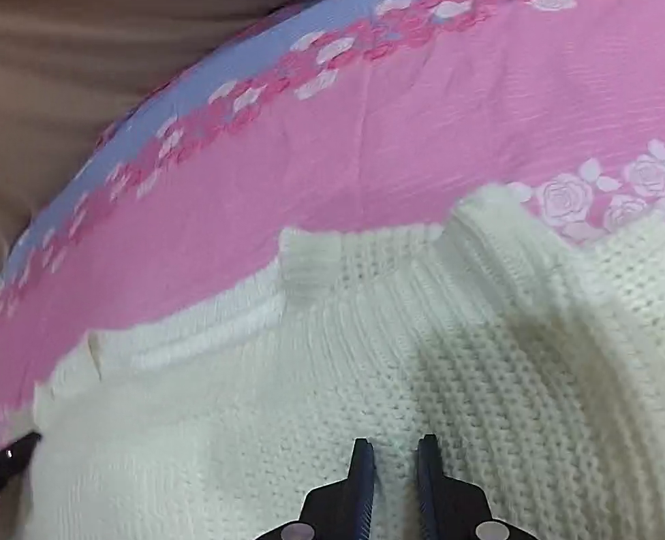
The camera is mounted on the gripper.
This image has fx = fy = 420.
(1) The sweater @ x=535, y=383 is less than 7 cm from camera, true?
(1) Yes (2) No
Solution: (2) No
(2) Straight-line distance, the sweater @ x=535, y=383 to the bedspread @ x=638, y=97?
(1) 17.2 cm (2) 8.2 cm
Solution: (1) 17.2 cm
(3) Can you see whether the spot at x=398, y=52 or the bedspread @ x=638, y=97 is farther from the camera?
(1) the bedspread @ x=638, y=97 (2) the spot at x=398, y=52
Solution: (2) the spot at x=398, y=52
(4) Can you tell me whether the spot at x=531, y=265 or the spot at x=358, y=193 is closer to the camera?
(1) the spot at x=358, y=193 (2) the spot at x=531, y=265
Solution: (2) the spot at x=531, y=265
(5) What is the depth value of the spot at x=608, y=184?
(1) 24.0 cm (2) 9.3 cm (3) 38.4 cm (4) 15.0 cm
Solution: (4) 15.0 cm
(6) Of the spot at x=279, y=26 and the spot at x=652, y=353, which sits deeper in the scene?
(1) the spot at x=279, y=26 (2) the spot at x=652, y=353
Solution: (1) the spot at x=279, y=26
(7) Please report the distance between the lens and the spot at x=542, y=372.
(1) 10.3 cm (2) 20.5 cm (3) 5.1 cm
Solution: (1) 10.3 cm
(8) distance from the spot at x=279, y=26 to the spot at x=398, y=52?
(1) 26.4 cm (2) 69.3 cm (3) 42.7 cm (4) 112.4 cm
Solution: (1) 26.4 cm
